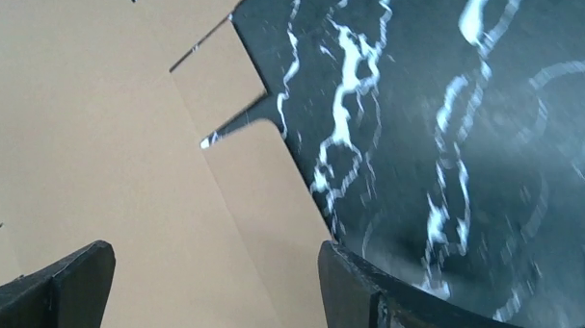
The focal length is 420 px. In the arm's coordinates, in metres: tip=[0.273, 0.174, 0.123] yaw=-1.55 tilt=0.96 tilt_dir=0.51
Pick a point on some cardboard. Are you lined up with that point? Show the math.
Cardboard: at (59, 163)
Where the gripper would land if it went straight down: (325, 221)
Error right in the image ≈ -0.240 m
Error up in the image ≈ 0.038 m
Image right, in the arm's axes = (cos(yaw), sin(yaw)) = (cos(-1.55), sin(-1.55)) = (0.021, -1.000)
Image up, in the arm's axes = (-sin(yaw), cos(yaw)) = (1.000, 0.021)
Move = error right × image right + error up × image up = -0.240 × (0.021, -1.000) + 0.038 × (1.000, 0.021) = (0.033, 0.241) m
Goal = tip + move = (0.273, 0.174) + (0.033, 0.241) = (0.306, 0.415) m
Distance to move = √(0.033² + 0.241²) = 0.243 m
Lined up (within 0.02 m)? 0.243 ≥ 0.02, so no
